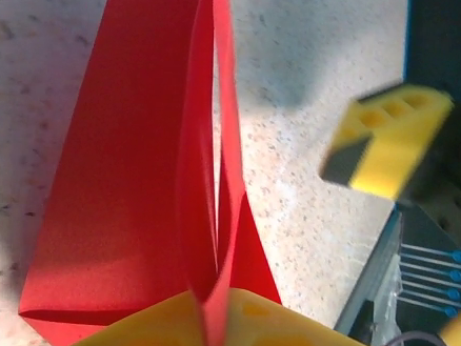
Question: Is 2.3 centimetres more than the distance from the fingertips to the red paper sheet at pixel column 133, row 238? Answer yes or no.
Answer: no

